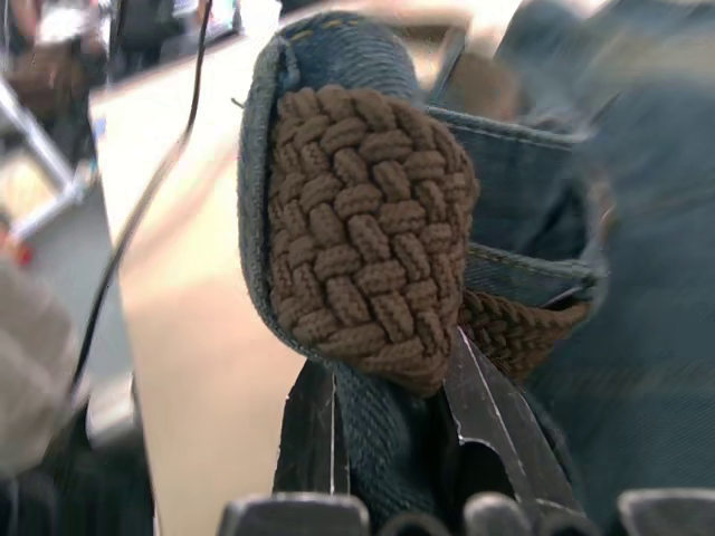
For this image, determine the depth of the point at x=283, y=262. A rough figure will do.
6 centimeters.

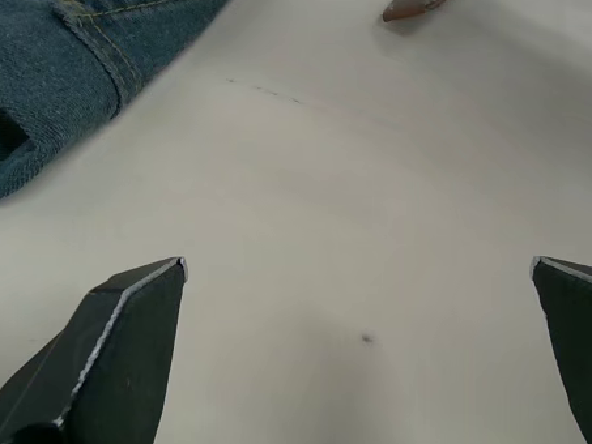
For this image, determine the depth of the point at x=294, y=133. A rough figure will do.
19 centimeters.

